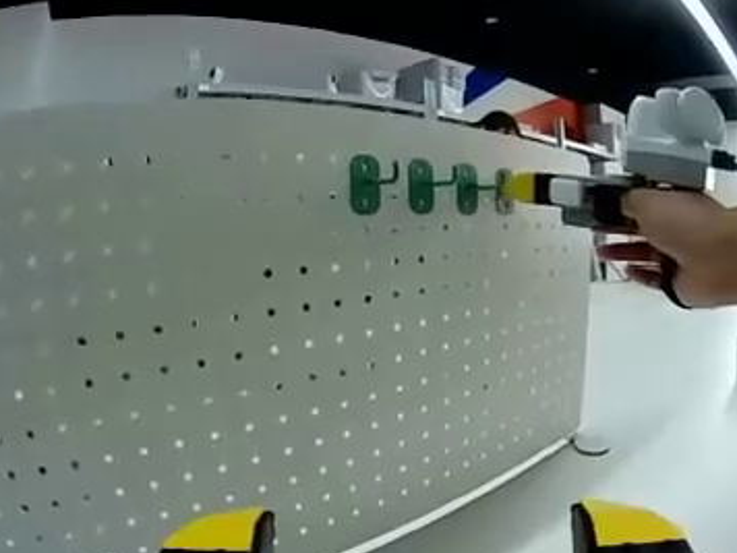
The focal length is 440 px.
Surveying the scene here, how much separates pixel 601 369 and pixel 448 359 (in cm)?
56.1

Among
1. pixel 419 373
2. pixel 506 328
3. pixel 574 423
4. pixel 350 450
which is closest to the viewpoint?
pixel 350 450

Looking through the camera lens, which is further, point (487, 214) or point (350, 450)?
point (487, 214)

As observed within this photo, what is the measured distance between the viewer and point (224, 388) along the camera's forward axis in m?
0.275

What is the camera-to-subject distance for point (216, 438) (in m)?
0.273

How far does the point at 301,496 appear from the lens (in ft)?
1.014

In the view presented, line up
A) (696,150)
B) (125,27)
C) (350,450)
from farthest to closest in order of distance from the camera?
(125,27) → (350,450) → (696,150)

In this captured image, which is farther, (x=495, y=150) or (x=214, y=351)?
(x=495, y=150)

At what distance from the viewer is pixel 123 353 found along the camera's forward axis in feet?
0.783

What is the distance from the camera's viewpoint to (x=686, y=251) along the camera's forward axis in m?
0.238

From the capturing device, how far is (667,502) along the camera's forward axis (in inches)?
13.29

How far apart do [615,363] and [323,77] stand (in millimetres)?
2781

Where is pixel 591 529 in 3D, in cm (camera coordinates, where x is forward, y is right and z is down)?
(8.2, 5.2, 6.0)

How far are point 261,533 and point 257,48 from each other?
3096mm

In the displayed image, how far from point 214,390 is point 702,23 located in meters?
3.648

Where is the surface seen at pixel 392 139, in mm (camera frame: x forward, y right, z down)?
(329, 17, -106)

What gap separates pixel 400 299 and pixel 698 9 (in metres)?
3.294

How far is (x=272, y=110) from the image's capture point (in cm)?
27.8

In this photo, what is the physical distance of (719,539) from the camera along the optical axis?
25.6cm

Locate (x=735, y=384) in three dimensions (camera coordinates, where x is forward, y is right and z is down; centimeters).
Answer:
(58.5, 67.9, 19.1)

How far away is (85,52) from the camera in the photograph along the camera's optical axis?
2.032m

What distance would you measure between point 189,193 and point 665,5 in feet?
12.939

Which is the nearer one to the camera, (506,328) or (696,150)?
(696,150)
